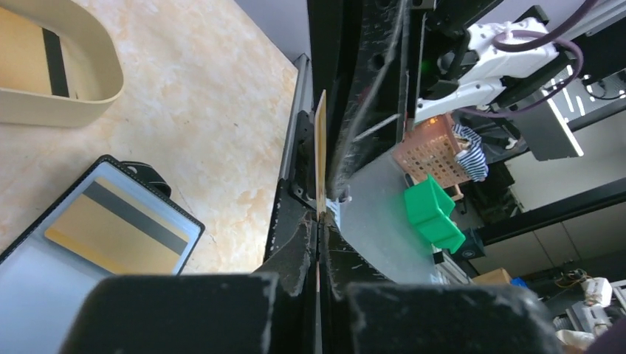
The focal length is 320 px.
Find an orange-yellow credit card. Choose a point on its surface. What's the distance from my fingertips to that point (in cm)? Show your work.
Where the fingertips would meet: at (318, 218), depth ≈ 14.9 cm
Orange-yellow credit card: at (107, 228), depth ≈ 22.6 cm
Forward = object depth - fingertip depth = 22.6 - 14.9 = 7.7 cm
Right of the fingertips ≈ -15.1 cm
Down from the fingertips ≈ 1.7 cm
Straight-line distance = √(forward² + right² + down²) = √(7.7² + (-15.1)² + 1.7²) = 17.0 cm
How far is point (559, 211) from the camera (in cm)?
393.4
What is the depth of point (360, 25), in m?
0.18
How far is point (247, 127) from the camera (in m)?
0.44
